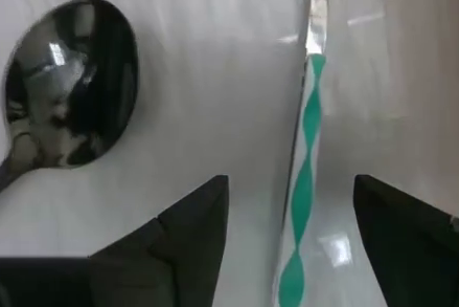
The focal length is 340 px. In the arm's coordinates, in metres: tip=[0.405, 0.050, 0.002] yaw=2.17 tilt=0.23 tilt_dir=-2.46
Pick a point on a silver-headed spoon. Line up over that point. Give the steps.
Silver-headed spoon: at (307, 106)
Going straight down, the gripper lands at: (289, 183)
Gap right in the image: about 0.007 m
Gap up in the image: about 0.026 m
Image right, in the arm's axes = (cos(yaw), sin(yaw)) = (cos(2.17), sin(2.17)) = (-0.564, 0.826)
Image up, in the arm's axes = (-sin(yaw), cos(yaw)) = (-0.826, -0.564)
Move = gap right * image right + gap up * image up = 0.007 * (-0.564, 0.826) + 0.026 * (-0.826, -0.564) = (-0.025, -0.009) m
Target = tip + move = (0.405, 0.050) + (-0.025, -0.009) = (0.380, 0.041) m
Distance to move = sqrt((-0.025)^2 + (-0.009)^2) = 0.027 m
Lined up before moving (within 0.02 m)? 0.027 >= 0.02, so no
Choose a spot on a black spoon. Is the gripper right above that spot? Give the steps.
Black spoon: at (59, 71)
Going straight down, the gripper lands at: (289, 183)
Gap right in the image: about -0.064 m
Gap up in the image: about 0.035 m
Image right, in the arm's axes = (cos(yaw), sin(yaw)) = (cos(2.17), sin(2.17)) = (-0.564, 0.826)
Image up, in the arm's axes = (-sin(yaw), cos(yaw)) = (-0.826, -0.564)
Move = gap right * image right + gap up * image up = -0.064 * (-0.564, 0.826) + 0.035 * (-0.826, -0.564) = (0.007, -0.073) m
Target = tip + move = (0.405, 0.050) + (0.007, -0.073) = (0.412, -0.023) m
Distance to move = sqrt(0.007^2 + (-0.073)^2) = 0.073 m
Lined up (within 0.02 m)? 0.073 >= 0.02, so no
